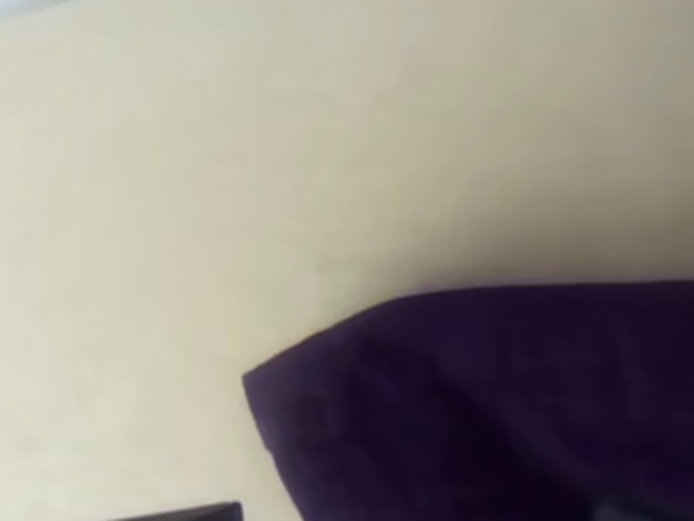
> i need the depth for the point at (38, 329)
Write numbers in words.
nineteen centimetres
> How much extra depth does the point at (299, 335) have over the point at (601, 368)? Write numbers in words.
three centimetres
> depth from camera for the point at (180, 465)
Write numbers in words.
sixteen centimetres
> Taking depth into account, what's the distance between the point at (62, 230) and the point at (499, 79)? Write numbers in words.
fifteen centimetres
